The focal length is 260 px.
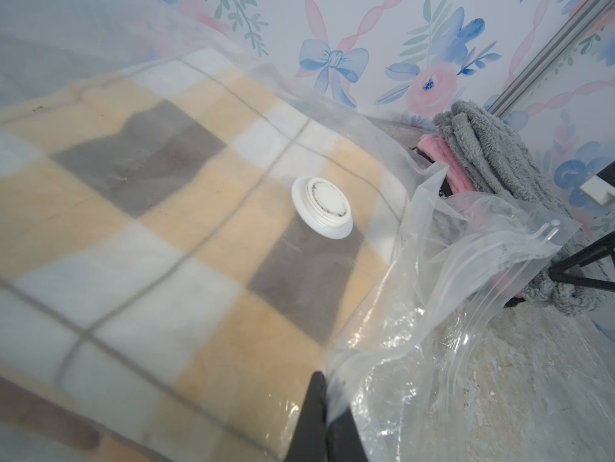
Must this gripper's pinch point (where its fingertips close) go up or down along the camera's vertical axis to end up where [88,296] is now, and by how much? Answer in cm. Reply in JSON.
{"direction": "up", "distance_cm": 2.5}

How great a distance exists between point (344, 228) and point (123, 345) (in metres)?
0.15

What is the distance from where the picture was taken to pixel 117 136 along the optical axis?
0.612 feet

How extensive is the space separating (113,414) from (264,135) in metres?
0.21

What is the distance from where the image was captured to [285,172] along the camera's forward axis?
0.739 ft

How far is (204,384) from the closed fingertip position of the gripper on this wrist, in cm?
5.9

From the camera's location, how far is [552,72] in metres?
0.58

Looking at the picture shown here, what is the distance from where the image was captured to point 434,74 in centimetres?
57.2

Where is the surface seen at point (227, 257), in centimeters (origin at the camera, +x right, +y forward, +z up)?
(-4.8, 16.2, -1.5)

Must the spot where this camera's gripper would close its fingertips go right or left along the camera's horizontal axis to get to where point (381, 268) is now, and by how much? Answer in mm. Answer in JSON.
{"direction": "right", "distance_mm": 54}

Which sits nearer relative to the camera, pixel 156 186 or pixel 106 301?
pixel 106 301

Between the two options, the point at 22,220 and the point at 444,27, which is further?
the point at 444,27

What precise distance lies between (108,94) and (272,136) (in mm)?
123

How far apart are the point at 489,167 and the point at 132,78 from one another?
18.30 inches

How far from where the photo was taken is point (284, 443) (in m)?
0.12

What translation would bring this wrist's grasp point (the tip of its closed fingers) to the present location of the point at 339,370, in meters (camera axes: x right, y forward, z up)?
(0.008, 0.028, -0.010)

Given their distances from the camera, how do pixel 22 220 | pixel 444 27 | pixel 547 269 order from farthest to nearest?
pixel 444 27, pixel 547 269, pixel 22 220

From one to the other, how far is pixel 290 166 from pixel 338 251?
0.09 metres

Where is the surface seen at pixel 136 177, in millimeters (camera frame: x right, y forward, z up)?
(-108, 174, 32)

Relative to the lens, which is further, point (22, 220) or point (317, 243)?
point (317, 243)

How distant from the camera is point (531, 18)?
515mm

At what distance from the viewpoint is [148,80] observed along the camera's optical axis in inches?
8.94

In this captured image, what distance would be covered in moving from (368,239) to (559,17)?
0.73m

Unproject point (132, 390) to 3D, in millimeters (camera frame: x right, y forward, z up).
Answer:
(-70, 108, -60)

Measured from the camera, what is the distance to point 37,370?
105 millimetres

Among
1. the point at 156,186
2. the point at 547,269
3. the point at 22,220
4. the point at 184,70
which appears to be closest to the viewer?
the point at 22,220

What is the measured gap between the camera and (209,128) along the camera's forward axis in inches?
8.75
